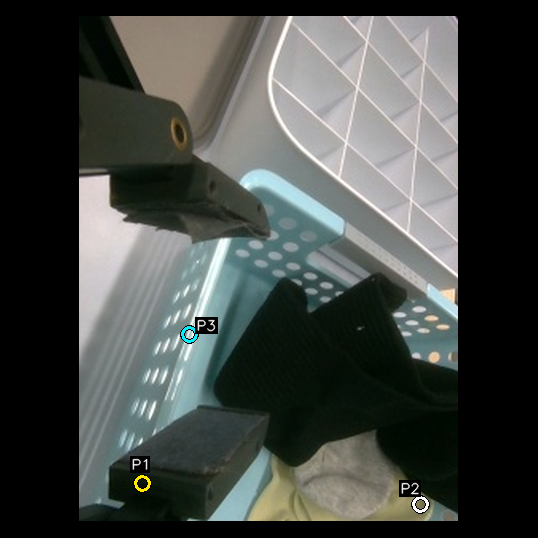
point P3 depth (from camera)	129 mm
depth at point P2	212 mm
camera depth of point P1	68 mm
